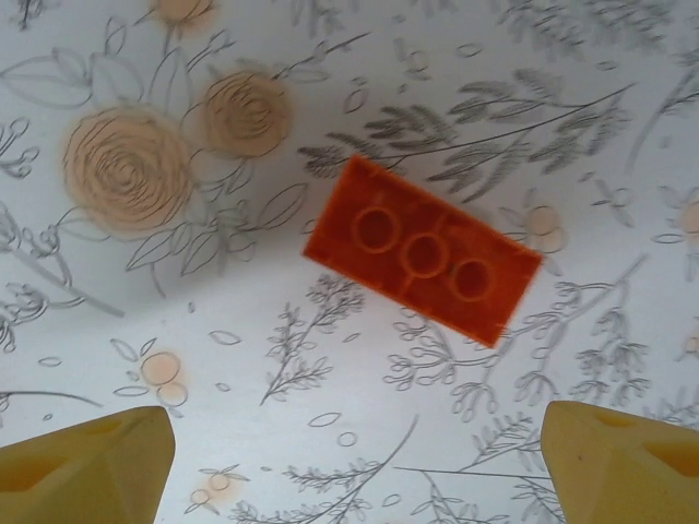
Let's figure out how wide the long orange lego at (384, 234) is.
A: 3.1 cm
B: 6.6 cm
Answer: A
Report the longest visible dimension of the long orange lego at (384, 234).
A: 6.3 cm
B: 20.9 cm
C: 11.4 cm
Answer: A
